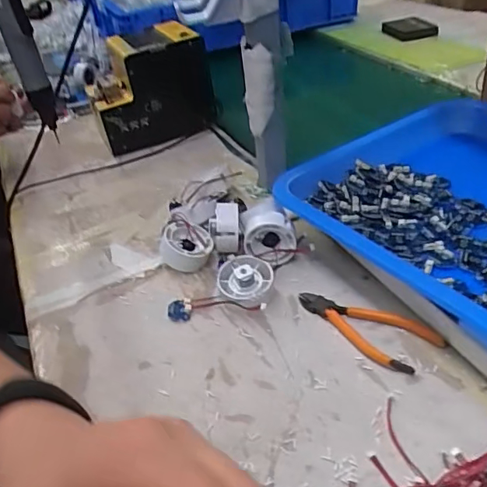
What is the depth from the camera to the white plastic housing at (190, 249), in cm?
55.6
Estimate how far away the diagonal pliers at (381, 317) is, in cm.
45.7
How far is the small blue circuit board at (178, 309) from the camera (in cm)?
50.7
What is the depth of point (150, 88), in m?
0.78
